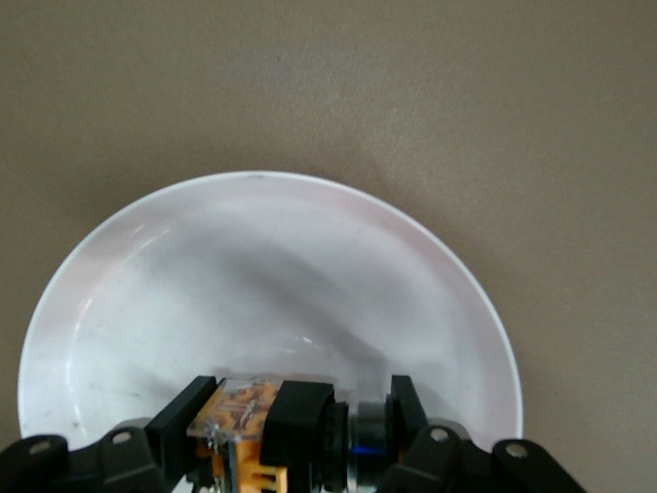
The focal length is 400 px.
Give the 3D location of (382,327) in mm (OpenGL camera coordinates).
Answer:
(20, -31, -155)

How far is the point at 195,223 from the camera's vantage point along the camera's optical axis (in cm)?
14.9

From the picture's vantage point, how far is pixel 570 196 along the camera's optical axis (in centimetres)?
14.8

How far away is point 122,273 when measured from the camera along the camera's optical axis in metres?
0.153

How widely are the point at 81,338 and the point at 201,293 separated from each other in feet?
0.168

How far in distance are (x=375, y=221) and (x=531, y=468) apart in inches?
3.34

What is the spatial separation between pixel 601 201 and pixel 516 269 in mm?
39

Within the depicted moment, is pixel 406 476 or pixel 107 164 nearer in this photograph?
pixel 406 476

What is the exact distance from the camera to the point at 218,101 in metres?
0.148

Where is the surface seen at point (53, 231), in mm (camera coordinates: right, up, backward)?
(-112, 7, -159)

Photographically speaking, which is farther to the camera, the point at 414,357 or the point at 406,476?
the point at 414,357

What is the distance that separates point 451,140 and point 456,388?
9.5 centimetres

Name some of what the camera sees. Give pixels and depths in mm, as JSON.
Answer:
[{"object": "plate", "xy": [266, 268], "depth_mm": 153}, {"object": "orange switch", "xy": [243, 426], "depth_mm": 128}]

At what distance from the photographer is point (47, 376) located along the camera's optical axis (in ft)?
0.497

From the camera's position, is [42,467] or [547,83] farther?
[547,83]

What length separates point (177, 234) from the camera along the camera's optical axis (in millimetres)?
150

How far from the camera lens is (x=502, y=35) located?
14.1cm

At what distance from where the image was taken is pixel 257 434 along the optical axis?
124mm
